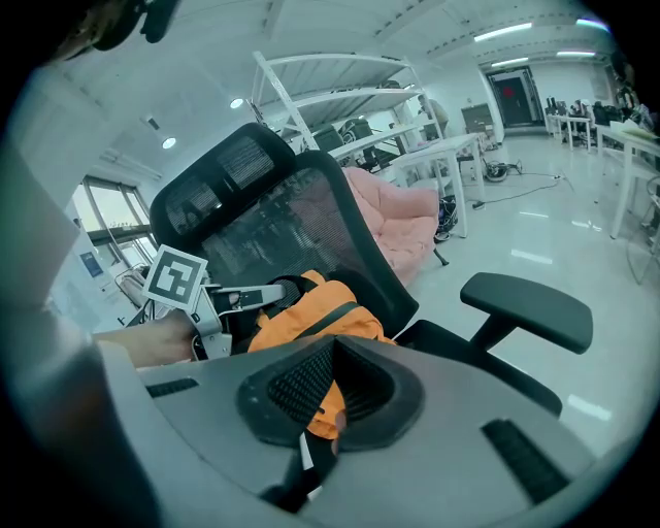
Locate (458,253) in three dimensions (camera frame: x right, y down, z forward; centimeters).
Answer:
(96.1, -4.1, 102.7)

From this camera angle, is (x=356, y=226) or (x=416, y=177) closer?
(x=356, y=226)

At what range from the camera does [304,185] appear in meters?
0.35

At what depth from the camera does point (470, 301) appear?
0.723 ft

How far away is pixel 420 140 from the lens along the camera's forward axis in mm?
1944

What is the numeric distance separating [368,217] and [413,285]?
0.58 m

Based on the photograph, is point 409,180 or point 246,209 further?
point 409,180

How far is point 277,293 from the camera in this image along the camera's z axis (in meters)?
0.24

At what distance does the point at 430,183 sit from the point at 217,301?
2652 mm

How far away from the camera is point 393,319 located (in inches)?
15.20

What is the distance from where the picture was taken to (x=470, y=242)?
1.03m

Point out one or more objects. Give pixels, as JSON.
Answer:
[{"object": "black strap", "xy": [302, 465]}]

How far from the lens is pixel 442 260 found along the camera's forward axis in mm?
1008

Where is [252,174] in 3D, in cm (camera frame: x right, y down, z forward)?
(-18.2, -18.4, 29.5)

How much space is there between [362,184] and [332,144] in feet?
1.32

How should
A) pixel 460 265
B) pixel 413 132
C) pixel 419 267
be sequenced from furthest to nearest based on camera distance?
1. pixel 413 132
2. pixel 460 265
3. pixel 419 267

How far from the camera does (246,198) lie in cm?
31.8

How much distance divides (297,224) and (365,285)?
218 mm
